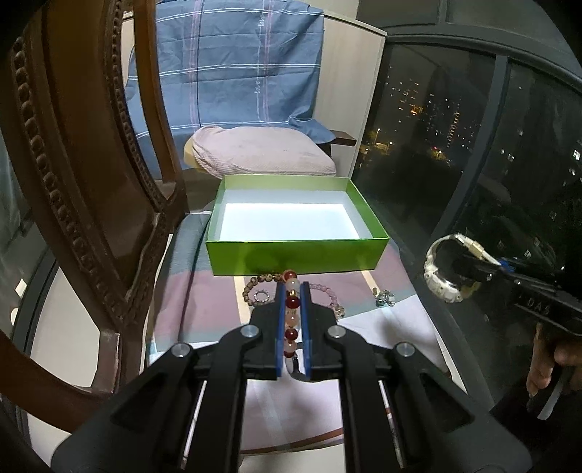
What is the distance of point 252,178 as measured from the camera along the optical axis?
44.3 centimetres

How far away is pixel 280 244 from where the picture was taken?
0.972 ft

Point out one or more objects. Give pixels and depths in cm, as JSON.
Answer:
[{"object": "open green box", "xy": [295, 255], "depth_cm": 31.5}, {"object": "small charm", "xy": [384, 297], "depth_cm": 31.0}]

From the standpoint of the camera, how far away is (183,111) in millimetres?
794

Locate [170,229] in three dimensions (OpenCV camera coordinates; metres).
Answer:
(-0.179, -0.003, 0.300)

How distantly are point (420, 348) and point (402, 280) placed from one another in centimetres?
12.8

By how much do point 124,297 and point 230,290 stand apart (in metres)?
0.163

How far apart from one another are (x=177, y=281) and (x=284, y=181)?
28.9 centimetres

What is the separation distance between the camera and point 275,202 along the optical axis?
1.581ft

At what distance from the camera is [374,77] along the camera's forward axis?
963 millimetres

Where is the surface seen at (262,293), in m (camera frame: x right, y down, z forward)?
(-0.041, 0.090, 0.312)

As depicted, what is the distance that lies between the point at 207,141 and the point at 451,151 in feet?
2.843

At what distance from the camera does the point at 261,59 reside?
795 millimetres

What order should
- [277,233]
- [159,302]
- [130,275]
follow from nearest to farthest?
1. [130,275]
2. [159,302]
3. [277,233]

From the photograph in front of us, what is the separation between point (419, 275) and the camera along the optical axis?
2.828 feet

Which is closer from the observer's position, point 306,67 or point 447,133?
point 447,133

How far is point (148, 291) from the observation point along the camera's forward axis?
0.209 meters

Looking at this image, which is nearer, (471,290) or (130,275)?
(471,290)
